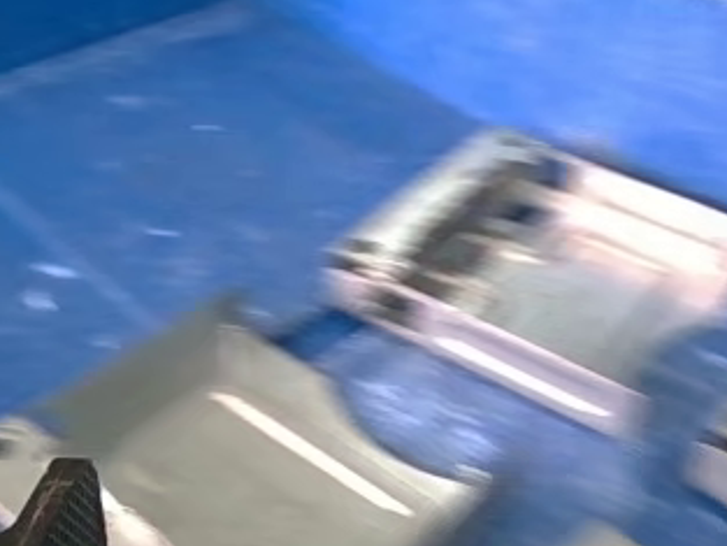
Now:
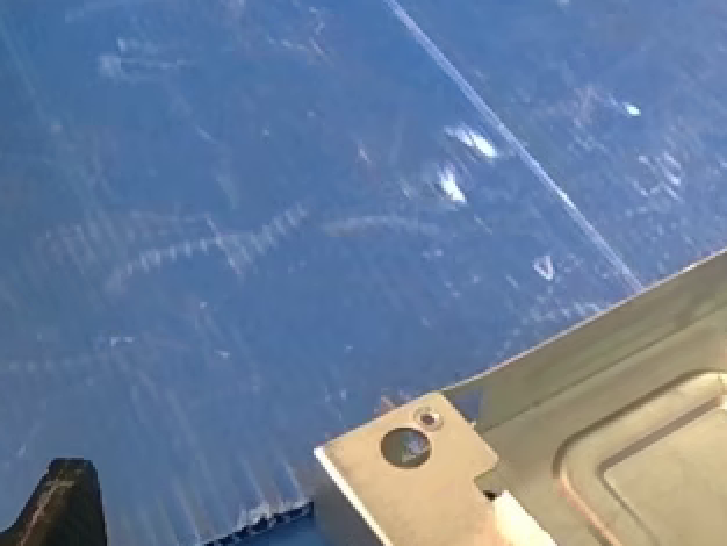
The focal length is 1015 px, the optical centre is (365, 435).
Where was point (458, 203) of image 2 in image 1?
[47, 312]
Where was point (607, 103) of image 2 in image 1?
[149, 231]
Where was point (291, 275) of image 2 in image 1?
out of view
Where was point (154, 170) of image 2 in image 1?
out of view
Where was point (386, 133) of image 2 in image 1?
out of view
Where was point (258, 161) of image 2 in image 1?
out of view
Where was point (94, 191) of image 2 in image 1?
out of view
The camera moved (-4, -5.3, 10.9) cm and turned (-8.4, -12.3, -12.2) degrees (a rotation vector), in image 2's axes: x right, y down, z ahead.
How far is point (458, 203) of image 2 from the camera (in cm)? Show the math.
Same point in image 1: (47, 312)
Lens distortion: small
Without the rotation = (47, 312) rotated by (8.4, 12.3, 12.2) degrees = (315, 124)
Parallax in x = 315 - 458 = -143 px
Pixels from centre = 315 - 365 = -50 px
Depth = (focal length · move right - pixels from centre · move ahead) / parallax = (1015 · (-4) - (-50) · 10.9) / (-143) = (-4060 - (-545)) / (-143) = -3515 / (-143) = 24.6 cm
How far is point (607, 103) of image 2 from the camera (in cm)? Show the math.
Same point in image 1: (149, 231)
Lens distortion: small
Without the rotation = (149, 231) rotated by (8.4, 12.3, 12.2) degrees = (429, 57)
Parallax in x = 429 - 607 = -178 px
Pixels from centre = 429 - 365 = 64 px
Depth = (focal length · move right - pixels from centre · move ahead) / parallax = (1015 · (-4) - 64 · 10.9) / (-178) = (-4060 - 697.6) / (-178) = -4757.6 / (-178) = 26.7 cm
